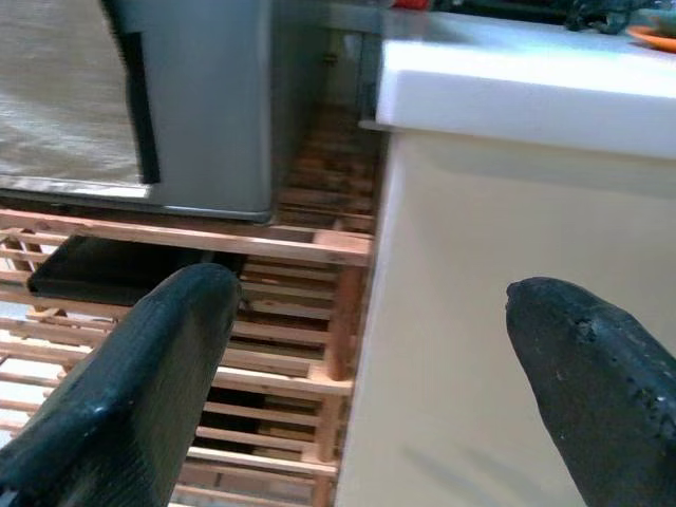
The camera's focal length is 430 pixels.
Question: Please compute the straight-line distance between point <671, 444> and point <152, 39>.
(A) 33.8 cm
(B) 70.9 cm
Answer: A

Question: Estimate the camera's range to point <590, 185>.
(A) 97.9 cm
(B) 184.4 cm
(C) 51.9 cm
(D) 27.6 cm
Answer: D

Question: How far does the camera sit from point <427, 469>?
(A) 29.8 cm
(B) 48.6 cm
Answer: B

